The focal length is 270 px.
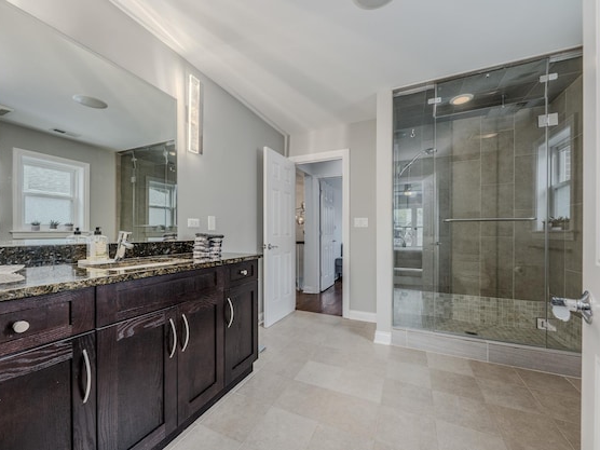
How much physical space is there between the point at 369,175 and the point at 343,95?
991 mm

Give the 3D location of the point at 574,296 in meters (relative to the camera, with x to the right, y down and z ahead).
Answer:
(2.43, 0.63, 2.40)

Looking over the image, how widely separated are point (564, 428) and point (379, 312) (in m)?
1.37

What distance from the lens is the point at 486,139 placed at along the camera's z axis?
3.07 m

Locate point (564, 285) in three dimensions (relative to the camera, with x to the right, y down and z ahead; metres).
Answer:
(2.44, 0.56, 2.50)

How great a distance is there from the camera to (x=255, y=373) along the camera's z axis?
203 centimetres

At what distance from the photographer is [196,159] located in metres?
2.32

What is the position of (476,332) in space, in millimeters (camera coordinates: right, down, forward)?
(1616, 987, 2479)

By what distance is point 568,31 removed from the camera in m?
1.89

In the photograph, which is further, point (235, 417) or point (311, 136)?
point (311, 136)

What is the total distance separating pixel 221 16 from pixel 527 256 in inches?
138

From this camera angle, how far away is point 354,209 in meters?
3.36

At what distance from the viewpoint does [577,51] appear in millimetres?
2084

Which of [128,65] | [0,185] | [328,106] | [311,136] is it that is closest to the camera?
[0,185]

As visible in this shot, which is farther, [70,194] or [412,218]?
[412,218]

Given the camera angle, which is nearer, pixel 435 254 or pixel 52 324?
pixel 52 324

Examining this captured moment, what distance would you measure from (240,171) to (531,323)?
3211 millimetres

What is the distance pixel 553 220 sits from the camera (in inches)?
101

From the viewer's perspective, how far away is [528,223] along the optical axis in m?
2.76

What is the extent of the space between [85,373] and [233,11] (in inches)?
82.8

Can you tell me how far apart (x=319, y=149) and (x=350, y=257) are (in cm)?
146

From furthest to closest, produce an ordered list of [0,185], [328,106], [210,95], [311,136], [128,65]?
1. [311,136]
2. [328,106]
3. [210,95]
4. [128,65]
5. [0,185]

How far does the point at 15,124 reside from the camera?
130 centimetres
